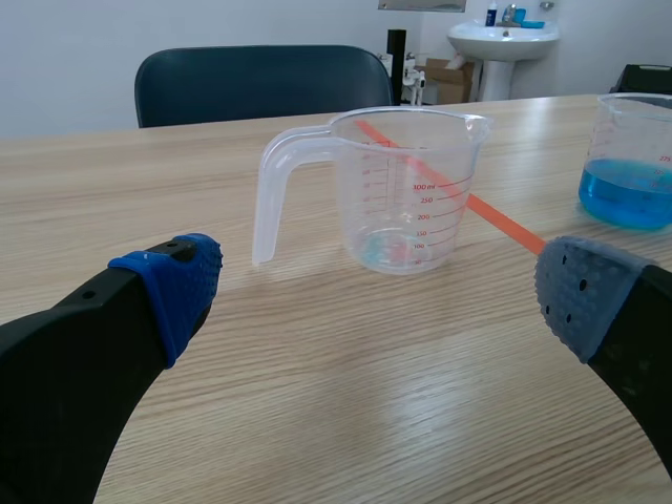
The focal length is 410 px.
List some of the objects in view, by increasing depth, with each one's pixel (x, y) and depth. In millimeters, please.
- clear plastic measuring cup: [404, 175]; 221 mm
- clear plastic measuring cup: [626, 180]; 303 mm
- dark green chair: [206, 84]; 663 mm
- white pedestal sink: [500, 48]; 1987 mm
- cardboard box: [453, 86]; 2225 mm

